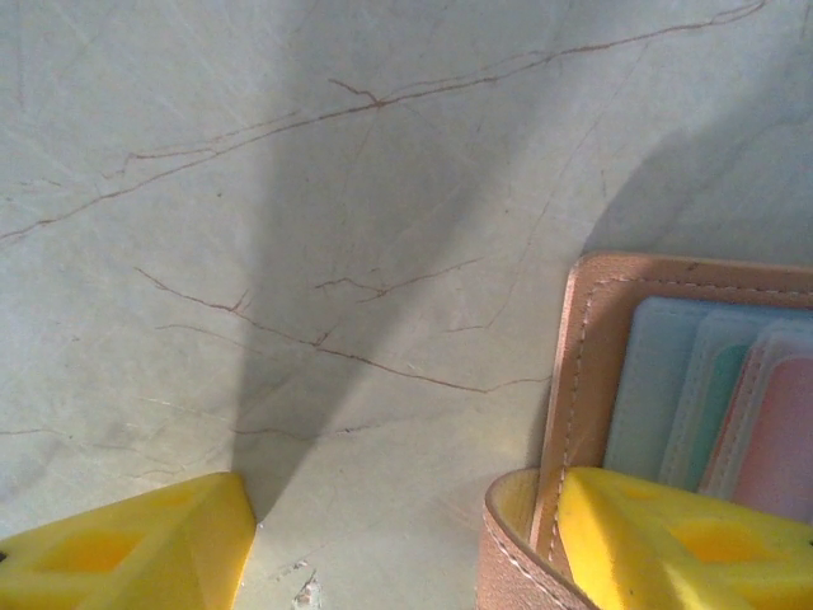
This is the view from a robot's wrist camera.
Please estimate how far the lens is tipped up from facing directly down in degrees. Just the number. 17
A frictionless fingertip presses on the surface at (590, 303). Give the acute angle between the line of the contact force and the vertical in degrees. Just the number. 31
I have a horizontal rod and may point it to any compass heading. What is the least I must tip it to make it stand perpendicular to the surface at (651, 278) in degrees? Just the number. 59
